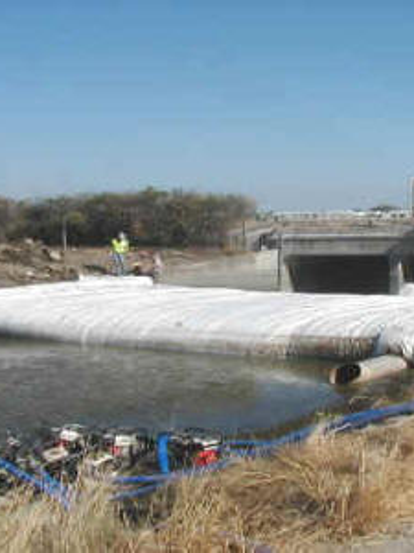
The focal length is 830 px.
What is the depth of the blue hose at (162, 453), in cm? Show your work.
Edges: (162, 432), (164, 473)
True size ≈ 33.3 cm
Size in the image = √((164 − 162)² + (473 − 432)²) = 41 px
Distance from the camera = focal length × true size / size in the image = 830 × 33.3 / 41 = 674.1 cm
